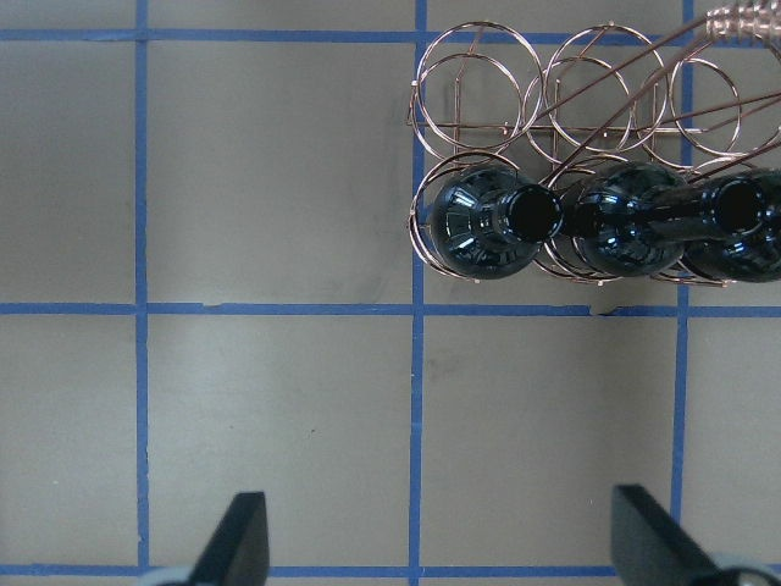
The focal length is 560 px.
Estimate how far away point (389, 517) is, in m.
0.511
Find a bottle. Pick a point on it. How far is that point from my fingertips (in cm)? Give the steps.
Where the fingertips would meet: at (436, 501), depth ~ 16.0 cm
Bottle: at (476, 228), depth ~ 31.2 cm
Forward = object depth - fingertip depth = 31.2 - 16.0 = 15.2 cm
Right of the fingertips ~ 3.3 cm
Down from the fingertips ~ -9.3 cm
Total distance = sqrt(forward**2 + right**2 + down**2) = sqrt(15.2**2 + 3.3**2 + (-9.3)**2) = 18.1 cm
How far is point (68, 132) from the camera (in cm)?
49.1
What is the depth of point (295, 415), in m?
0.506
